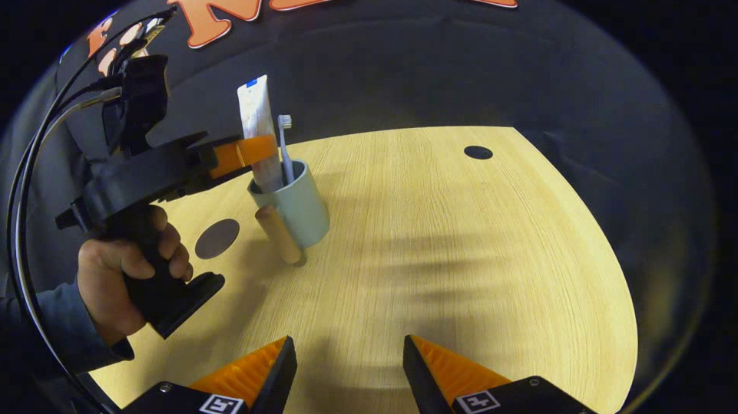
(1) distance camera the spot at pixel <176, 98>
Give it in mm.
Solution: 426
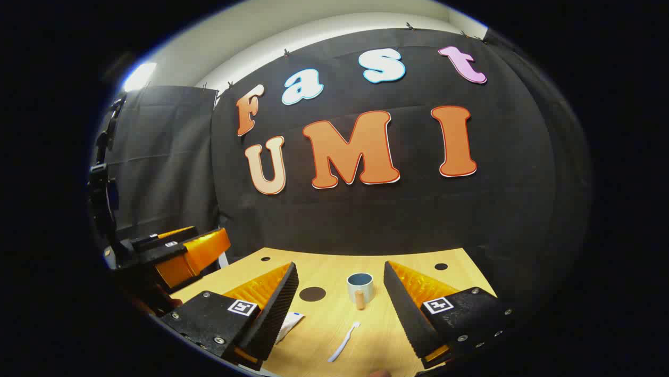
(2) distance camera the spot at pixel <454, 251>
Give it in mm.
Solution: 540
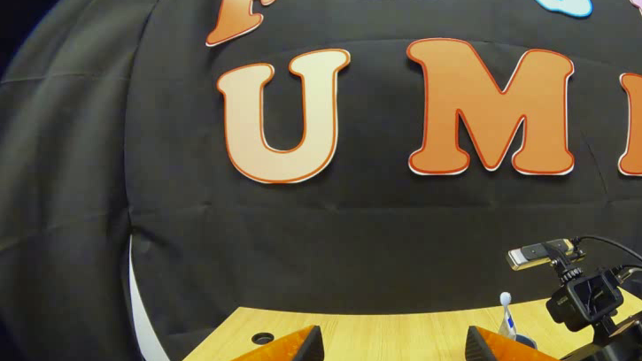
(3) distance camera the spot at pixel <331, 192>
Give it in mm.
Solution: 577
